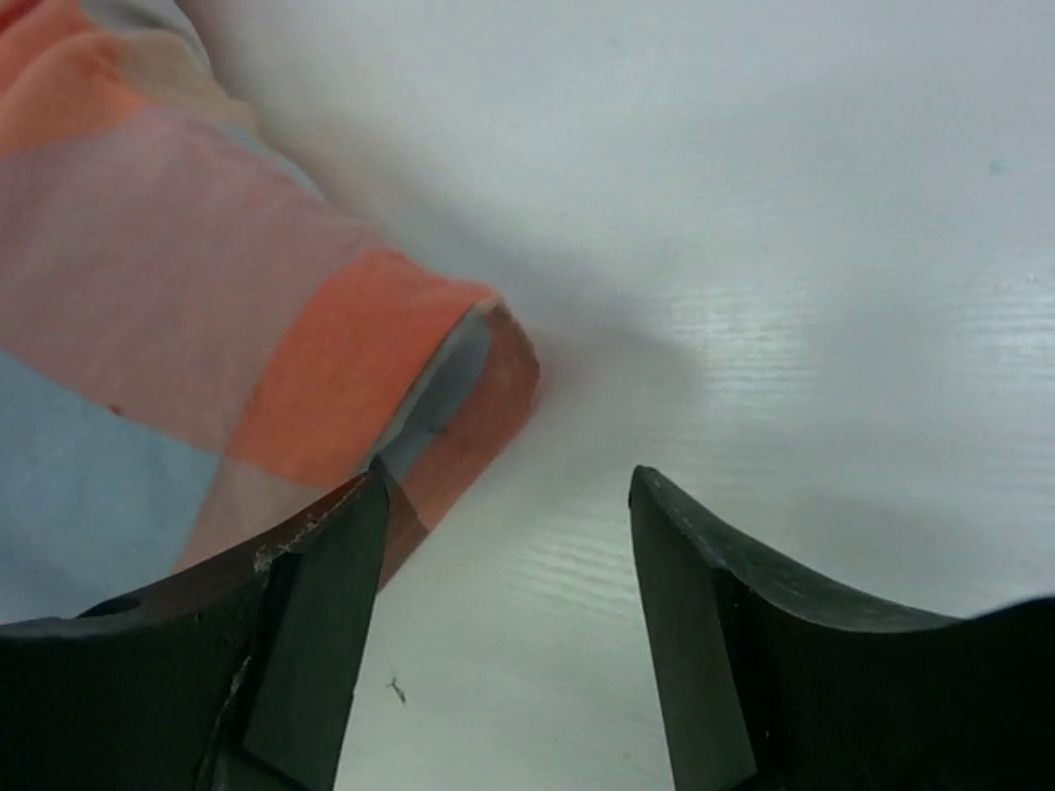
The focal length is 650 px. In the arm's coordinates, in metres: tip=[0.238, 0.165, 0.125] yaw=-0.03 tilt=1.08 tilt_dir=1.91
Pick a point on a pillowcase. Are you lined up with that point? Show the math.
Pillowcase: at (200, 297)
Going straight down, the gripper lands at: (673, 474)
Offset right in the image ≈ -0.098 m
Offset up in the image ≈ 0.053 m
Image right, in the arm's axes = (cos(yaw), sin(yaw)) = (cos(-0.03), sin(-0.03)) = (1.000, -0.030)
Image up, in the arm's axes = (-sin(yaw), cos(yaw)) = (0.030, 1.000)
Move = offset right * image right + offset up * image up = -0.098 * (1.000, -0.030) + 0.053 * (0.030, 1.000) = (-0.096, 0.056) m
Goal = tip + move = (0.238, 0.165) + (-0.096, 0.056) = (0.142, 0.221) m
Distance to move = sqrt((-0.096)^2 + 0.056^2) = 0.111 m
Lined up (within 0.02 m)? 0.111 >= 0.02, so no
